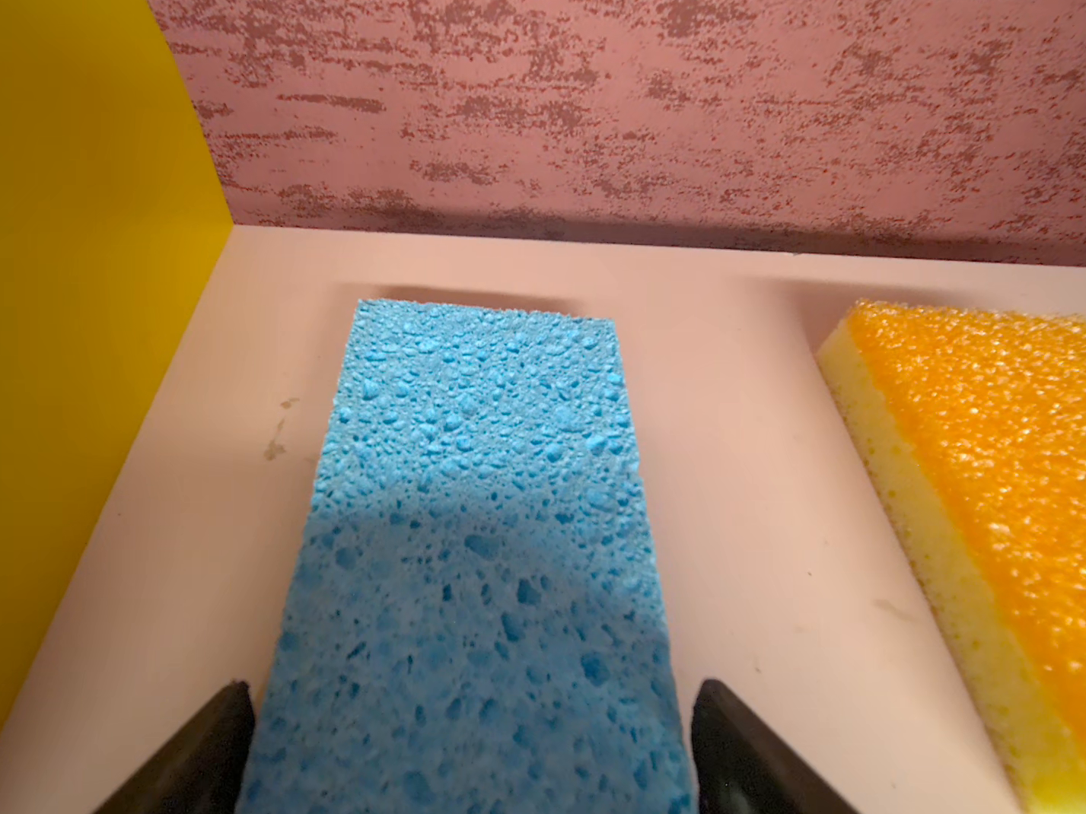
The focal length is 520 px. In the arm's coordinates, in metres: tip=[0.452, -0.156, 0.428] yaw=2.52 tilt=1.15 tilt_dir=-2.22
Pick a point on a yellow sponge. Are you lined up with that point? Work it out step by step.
Yellow sponge: pixel (1036, 465)
Where the gripper would land if lowered vertically: (469, 720)
Offset right in the picture ≈ 0.131 m
Offset up in the picture ≈ 0.044 m
Picture right, in the arm's axes = (cos(yaw), sin(yaw)) = (cos(2.52), sin(2.52)) = (-0.813, 0.582)
Picture up, in the arm's axes = (-sin(yaw), cos(yaw)) = (-0.582, -0.813)
Move = offset right · picture right + offset up · picture up = 0.131 · (-0.813, 0.582) + 0.044 · (-0.582, -0.813) = (-0.132, 0.040) m
Target = tip + move = (0.452, -0.156) + (-0.132, 0.040) = (0.320, -0.116) m
Distance to move = √((-0.132)² + 0.040²) = 0.138 m
Lined up (within 0.02 m)? 0.138 ≥ 0.02, so no
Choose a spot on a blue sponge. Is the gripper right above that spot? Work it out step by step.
Blue sponge: pixel (488, 443)
Where the gripper would land if lowered vertically: (469, 720)
Offset right in the picture ≈ 0.003 m
Offset up in the picture ≈ 0.045 m
Picture right, in the arm's axes = (cos(yaw), sin(yaw)) = (cos(2.52), sin(2.52)) = (-0.813, 0.582)
Picture up, in the arm's axes = (-sin(yaw), cos(yaw)) = (-0.582, -0.813)
Move = offset right · picture right + offset up · picture up = 0.003 · (-0.813, 0.582) + 0.045 · (-0.582, -0.813) = (-0.029, -0.035) m
Target = tip + move = (0.452, -0.156) + (-0.029, -0.035) = (0.423, -0.191) m
Distance to move = √((-0.029)² + (-0.035)²) = 0.045 m
Lined up (within 0.02 m)? 0.045 ≥ 0.02, so no
